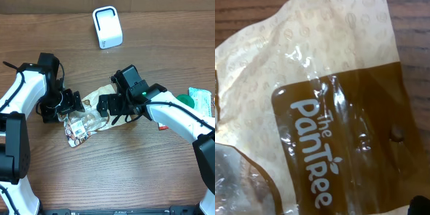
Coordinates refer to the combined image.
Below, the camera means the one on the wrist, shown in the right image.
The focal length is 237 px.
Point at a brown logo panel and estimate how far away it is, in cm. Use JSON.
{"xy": [356, 143], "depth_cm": 12.2}
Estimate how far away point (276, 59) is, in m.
0.13
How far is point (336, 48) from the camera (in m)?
0.12
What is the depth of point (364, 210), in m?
0.12
